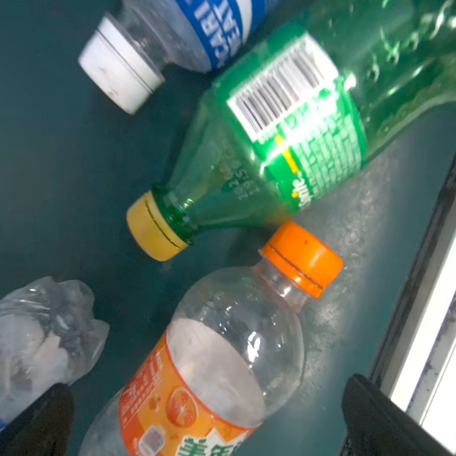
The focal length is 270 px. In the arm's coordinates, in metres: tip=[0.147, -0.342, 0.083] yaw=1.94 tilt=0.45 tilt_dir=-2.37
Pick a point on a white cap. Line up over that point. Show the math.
White cap: at (119, 67)
Going straight down, the gripper lands at: (211, 358)
Offset right in the image ≈ -0.038 m
Offset up in the image ≈ 0.112 m
Image right, in the arm's axes = (cos(yaw), sin(yaw)) = (cos(1.94), sin(1.94)) = (-0.361, 0.933)
Image up, in the arm's axes = (-sin(yaw), cos(yaw)) = (-0.933, -0.361)
Move = offset right × image right + offset up × image up = -0.038 × (-0.361, 0.933) + 0.112 × (-0.933, -0.361) = (-0.091, -0.076) m
New position = tip + move = (0.147, -0.342) + (-0.091, -0.076) = (0.056, -0.418) m
Distance to move = √((-0.091)² + (-0.076)²) = 0.119 m
Already lined up (within 0.02 m)? 0.119 ≥ 0.02, so no
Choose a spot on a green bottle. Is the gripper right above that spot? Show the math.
Green bottle: at (397, 45)
Going straight down, the gripper lands at: (211, 358)
Offset right in the image ≈ 0.062 m
Offset up in the image ≈ 0.105 m
Image right, in the arm's axes = (cos(yaw), sin(yaw)) = (cos(1.94), sin(1.94)) = (-0.361, 0.933)
Image up, in the arm's axes = (-sin(yaw), cos(yaw)) = (-0.933, -0.361)
Move = offset right × image right + offset up × image up = 0.062 × (-0.361, 0.933) + 0.105 × (-0.933, -0.361) = (-0.120, 0.020) m
New position = tip + move = (0.147, -0.342) + (-0.120, 0.020) = (0.027, -0.322) m
Distance to move = √((-0.120)² + 0.020²) = 0.122 m
Lined up (within 0.02 m)? 0.122 ≥ 0.02, so no
